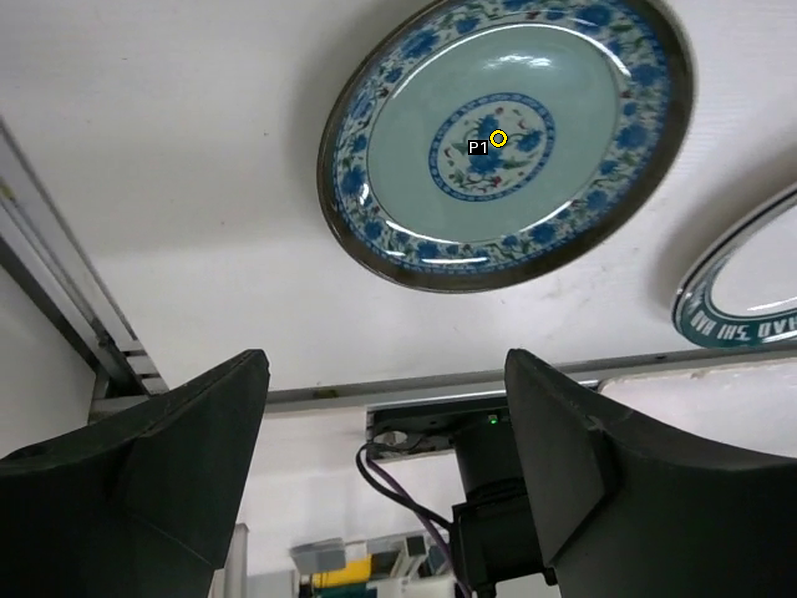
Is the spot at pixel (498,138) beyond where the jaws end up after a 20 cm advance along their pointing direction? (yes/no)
No
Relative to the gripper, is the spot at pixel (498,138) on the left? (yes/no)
No
